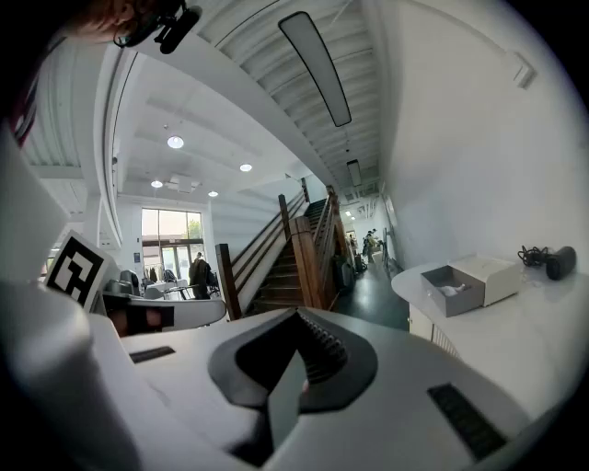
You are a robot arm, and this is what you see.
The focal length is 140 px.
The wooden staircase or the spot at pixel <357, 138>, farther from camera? My answer is the spot at pixel <357, 138>.
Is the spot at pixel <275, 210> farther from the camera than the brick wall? I'd need a view that shows the brick wall, and this one doesn't.
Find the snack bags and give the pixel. I can't see the snack bags here.
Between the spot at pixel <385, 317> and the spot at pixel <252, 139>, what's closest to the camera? The spot at pixel <385, 317> is the nearer one.
